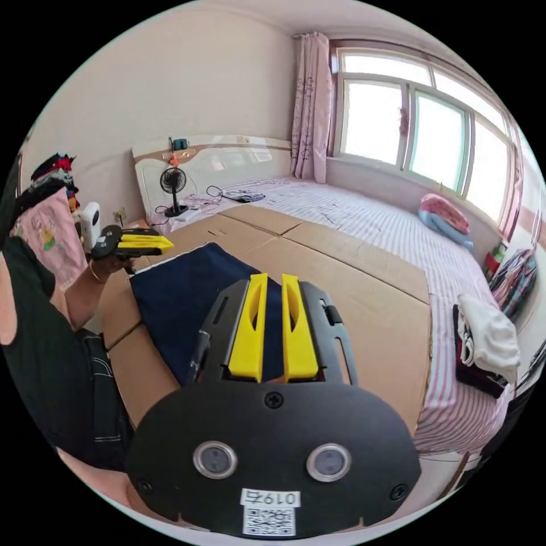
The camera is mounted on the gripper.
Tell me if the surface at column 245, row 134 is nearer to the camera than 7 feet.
nope
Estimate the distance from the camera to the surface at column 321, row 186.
I'd say 10.6 feet.
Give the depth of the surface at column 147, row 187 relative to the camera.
About 5.3 feet from the camera.
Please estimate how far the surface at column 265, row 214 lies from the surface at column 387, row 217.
6.3 feet
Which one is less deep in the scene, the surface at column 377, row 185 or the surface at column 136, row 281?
the surface at column 136, row 281
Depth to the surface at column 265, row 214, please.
Around 5.0 feet.
